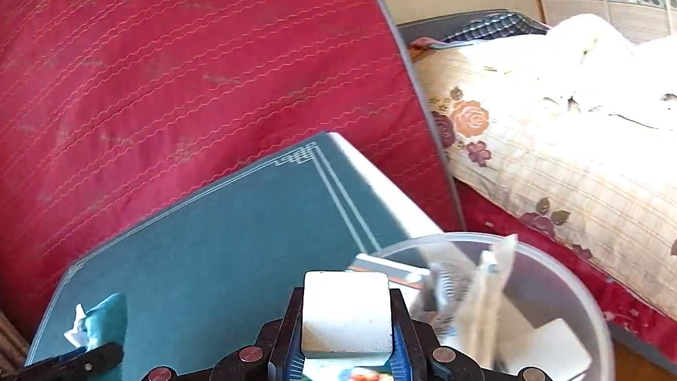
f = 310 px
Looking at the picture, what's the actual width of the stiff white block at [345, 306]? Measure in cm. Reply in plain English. To fit around the stiff white block at [345, 306], the fingers should spread 3cm.
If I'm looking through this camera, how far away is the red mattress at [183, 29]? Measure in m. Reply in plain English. The distance between the lens and the red mattress at [183, 29] is 0.59m.
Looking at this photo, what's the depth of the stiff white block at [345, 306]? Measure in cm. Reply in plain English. Looking through the camera, the stiff white block at [345, 306] is about 10cm away.
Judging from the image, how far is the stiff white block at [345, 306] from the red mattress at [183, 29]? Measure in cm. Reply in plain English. Going straight from the stiff white block at [345, 306] to the red mattress at [183, 29] covers 81cm.
